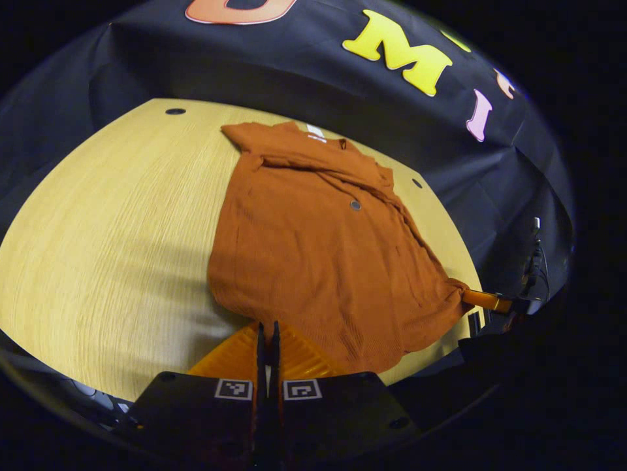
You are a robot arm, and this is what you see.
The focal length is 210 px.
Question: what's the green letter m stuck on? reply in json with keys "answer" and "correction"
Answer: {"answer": "a black backdrop behind the table", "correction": "the letter m is yellow, not green"}

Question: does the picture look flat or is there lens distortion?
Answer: strong fisheye distortion, dark corners

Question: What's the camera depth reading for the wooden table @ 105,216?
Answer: 14.9 centimetres

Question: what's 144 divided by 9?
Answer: 16

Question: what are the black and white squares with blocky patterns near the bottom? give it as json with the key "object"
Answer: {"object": "fiducial markers on the gripper"}

